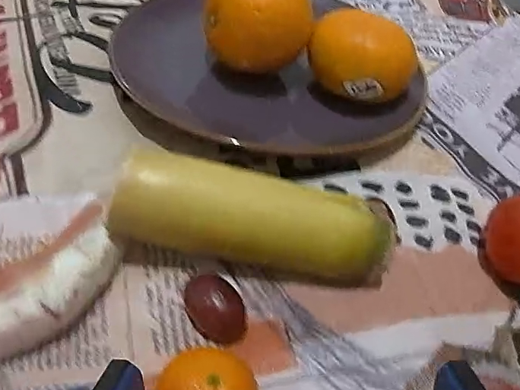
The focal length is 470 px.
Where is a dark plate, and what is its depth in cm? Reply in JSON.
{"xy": [169, 89], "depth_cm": 23.1}
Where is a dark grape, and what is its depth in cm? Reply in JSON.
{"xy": [216, 308], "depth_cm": 16.6}
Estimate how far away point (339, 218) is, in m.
0.176
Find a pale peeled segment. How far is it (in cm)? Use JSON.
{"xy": [17, 294], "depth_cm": 14.9}
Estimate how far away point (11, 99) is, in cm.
22.4
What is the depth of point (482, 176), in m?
0.259
